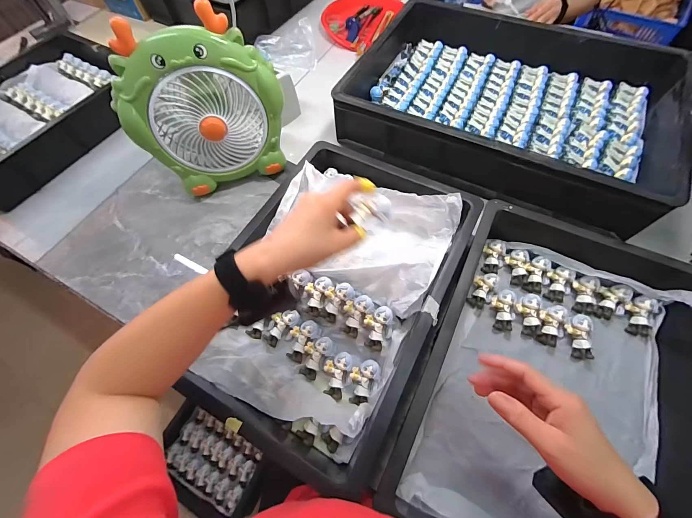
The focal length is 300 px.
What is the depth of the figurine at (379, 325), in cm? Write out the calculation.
Endpoints: (381, 305), (378, 351)
Actual span ≈ 6.7 cm
Span in pixels = √((381 − 378)² + (351 − 305)²) = 46 px
Depth = focal length × actual span / span in pixels = 300 × 6.7 / 46 = 43.7 cm
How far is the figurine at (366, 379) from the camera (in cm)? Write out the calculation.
Endpoints: (370, 359), (355, 404)
Actual span ≈ 6.7 cm
Span in pixels = √((370 − 355)² + (404 − 359)²) = 47 px
Depth = focal length × actual span / span in pixels = 300 × 6.7 / 47 = 42.8 cm
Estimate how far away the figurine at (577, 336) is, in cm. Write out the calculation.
Endpoints: (578, 313), (579, 359)
Actual span ≈ 6.7 cm
Span in pixels = √((579 − 578)² + (359 − 313)²) = 46 px
Depth = focal length × actual span / span in pixels = 300 × 6.7 / 46 = 43.7 cm
